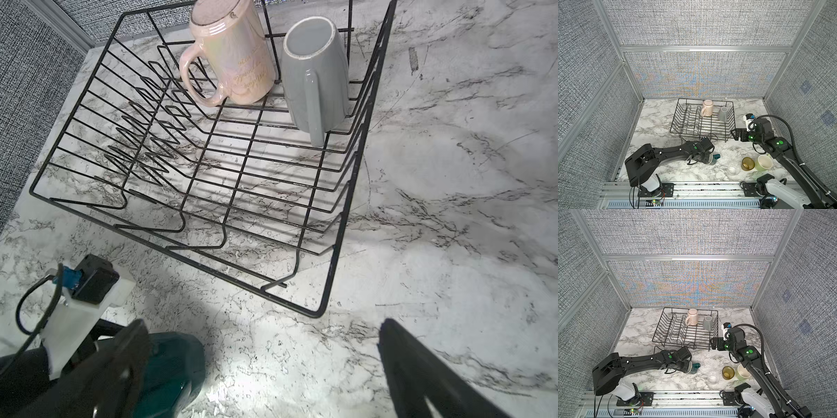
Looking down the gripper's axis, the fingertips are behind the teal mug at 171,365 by 8.1 centimeters.
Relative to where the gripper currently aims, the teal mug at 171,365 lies 8.9 centimeters left and 15.9 centimeters down.
